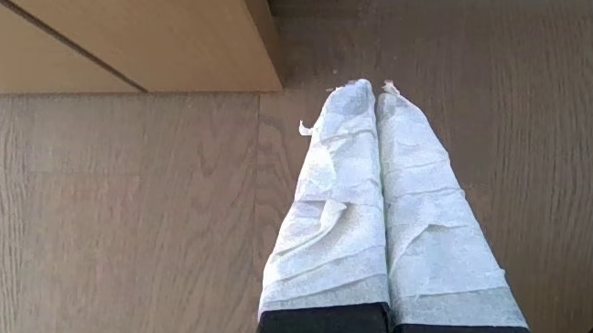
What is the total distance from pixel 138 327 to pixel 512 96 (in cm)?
48.0

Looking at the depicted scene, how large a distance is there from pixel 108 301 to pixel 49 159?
170 millimetres

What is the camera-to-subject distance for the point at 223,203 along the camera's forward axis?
0.656 metres

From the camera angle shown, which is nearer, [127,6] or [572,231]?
[127,6]

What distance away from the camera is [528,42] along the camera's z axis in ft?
2.154

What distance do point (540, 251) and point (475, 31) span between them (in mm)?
253

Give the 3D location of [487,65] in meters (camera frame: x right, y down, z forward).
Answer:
(0.216, -0.114, 0.657)

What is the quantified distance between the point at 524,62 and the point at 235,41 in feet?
1.177

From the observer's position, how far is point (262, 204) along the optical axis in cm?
65.4

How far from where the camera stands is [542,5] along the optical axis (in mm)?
659

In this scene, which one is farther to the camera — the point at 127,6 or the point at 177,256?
the point at 177,256

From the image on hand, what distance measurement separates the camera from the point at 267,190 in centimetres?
65.5

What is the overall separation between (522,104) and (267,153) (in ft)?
0.950

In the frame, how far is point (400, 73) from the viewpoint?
2.176ft

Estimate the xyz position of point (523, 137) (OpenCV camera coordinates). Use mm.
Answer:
(253, -32, 648)

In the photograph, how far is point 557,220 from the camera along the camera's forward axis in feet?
2.092

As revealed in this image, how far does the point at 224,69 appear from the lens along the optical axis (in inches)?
21.81

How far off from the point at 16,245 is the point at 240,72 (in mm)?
321

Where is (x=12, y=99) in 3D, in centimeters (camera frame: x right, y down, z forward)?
(-31.9, -7.7, 67.2)

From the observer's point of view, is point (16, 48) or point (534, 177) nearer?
point (16, 48)

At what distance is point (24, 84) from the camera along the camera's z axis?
2.011ft
